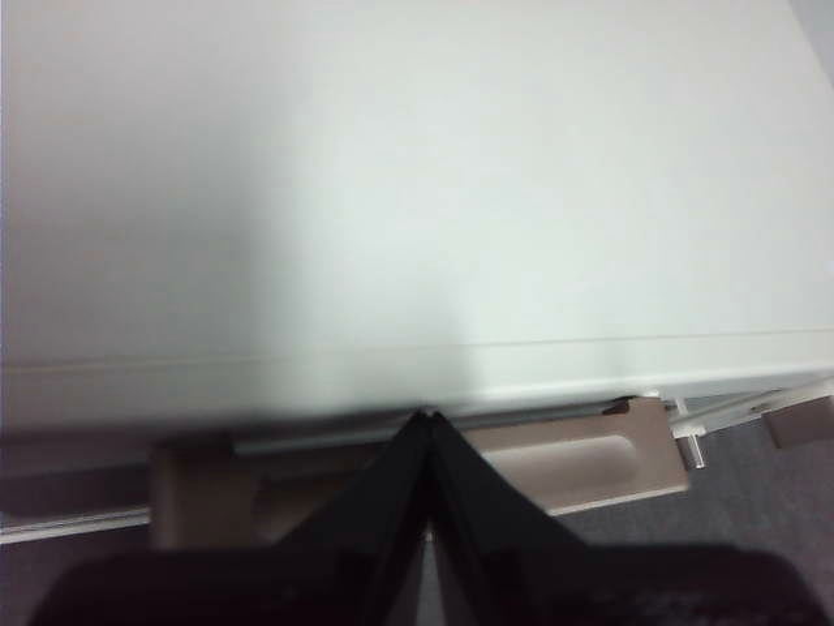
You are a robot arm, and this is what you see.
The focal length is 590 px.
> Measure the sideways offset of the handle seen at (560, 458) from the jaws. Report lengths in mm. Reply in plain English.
Should be 33 mm right.
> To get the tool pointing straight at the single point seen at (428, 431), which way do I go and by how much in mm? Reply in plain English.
I'd say 1 mm left and 7 mm up.
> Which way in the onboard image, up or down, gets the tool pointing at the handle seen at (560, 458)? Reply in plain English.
Move the hand down.
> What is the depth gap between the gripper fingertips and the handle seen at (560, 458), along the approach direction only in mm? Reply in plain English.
Roughly 24 mm.
